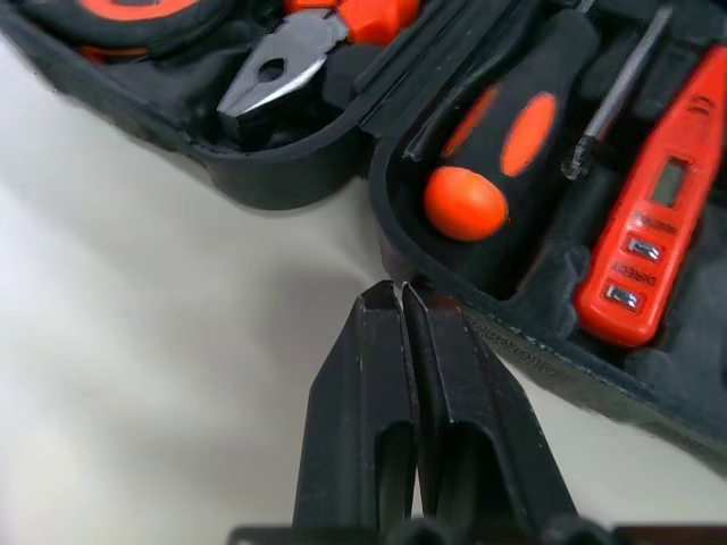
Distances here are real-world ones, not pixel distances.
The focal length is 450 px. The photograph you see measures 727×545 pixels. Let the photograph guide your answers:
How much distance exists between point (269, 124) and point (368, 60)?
33 mm

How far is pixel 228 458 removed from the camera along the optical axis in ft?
0.343

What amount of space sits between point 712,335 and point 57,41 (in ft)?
0.631

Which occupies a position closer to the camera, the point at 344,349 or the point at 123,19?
the point at 344,349

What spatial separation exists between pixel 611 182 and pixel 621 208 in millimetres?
15

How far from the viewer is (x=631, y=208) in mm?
110

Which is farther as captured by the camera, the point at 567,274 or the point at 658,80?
the point at 658,80

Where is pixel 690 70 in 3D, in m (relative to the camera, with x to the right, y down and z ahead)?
(0.095, -0.059, 0.129)

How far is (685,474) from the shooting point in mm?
105

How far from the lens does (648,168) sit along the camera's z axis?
115 mm

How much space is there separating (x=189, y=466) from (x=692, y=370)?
0.117 metres

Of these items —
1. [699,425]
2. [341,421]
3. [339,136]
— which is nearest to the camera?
[341,421]

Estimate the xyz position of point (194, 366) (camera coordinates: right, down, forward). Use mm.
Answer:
(-42, 24, 113)

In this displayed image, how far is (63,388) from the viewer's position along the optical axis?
11.3 centimetres

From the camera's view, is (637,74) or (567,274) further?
(637,74)

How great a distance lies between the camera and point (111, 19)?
0.132m

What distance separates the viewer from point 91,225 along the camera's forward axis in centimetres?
13.1

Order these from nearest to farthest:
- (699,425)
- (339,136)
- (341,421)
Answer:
(341,421)
(699,425)
(339,136)

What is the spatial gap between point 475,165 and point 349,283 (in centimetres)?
4.5

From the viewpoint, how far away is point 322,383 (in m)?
0.065

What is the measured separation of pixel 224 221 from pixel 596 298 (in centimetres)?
10.0

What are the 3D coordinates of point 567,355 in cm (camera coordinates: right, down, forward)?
(4.2, 1.7, 9.2)

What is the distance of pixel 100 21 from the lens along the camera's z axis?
0.132m
